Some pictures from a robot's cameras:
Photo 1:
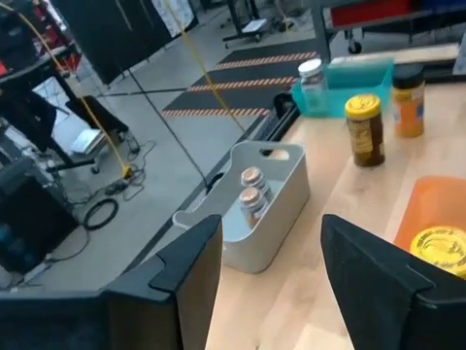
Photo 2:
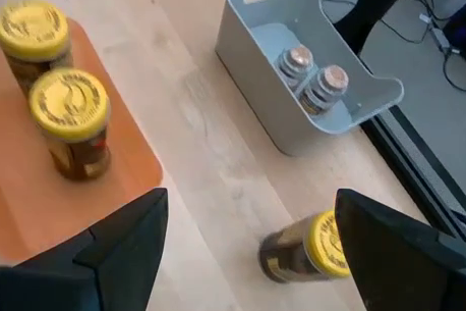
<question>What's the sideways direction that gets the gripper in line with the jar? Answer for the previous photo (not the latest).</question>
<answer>right</answer>
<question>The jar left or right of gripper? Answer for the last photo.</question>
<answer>left</answer>
